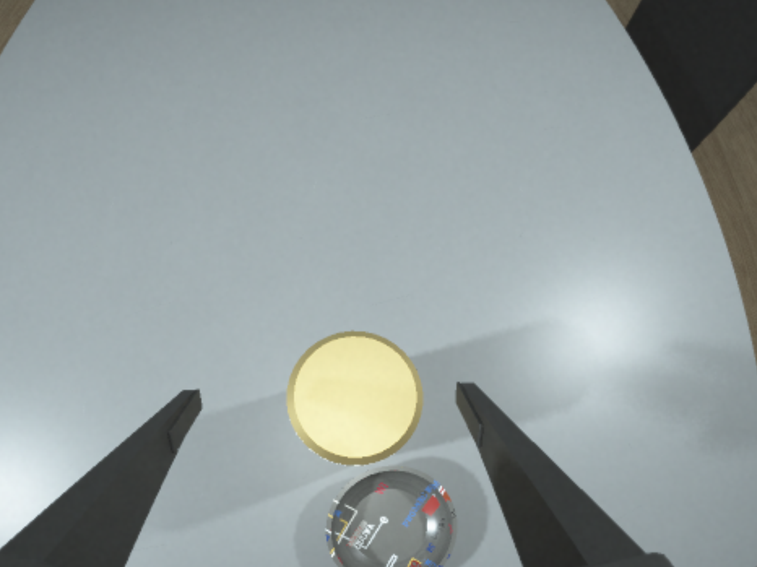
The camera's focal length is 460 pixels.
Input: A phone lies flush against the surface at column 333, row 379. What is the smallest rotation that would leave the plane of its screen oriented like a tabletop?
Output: 0 deg
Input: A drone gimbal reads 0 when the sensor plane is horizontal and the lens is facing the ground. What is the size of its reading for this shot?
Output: 23 deg
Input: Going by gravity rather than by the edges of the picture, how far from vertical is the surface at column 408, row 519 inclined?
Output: 90 deg
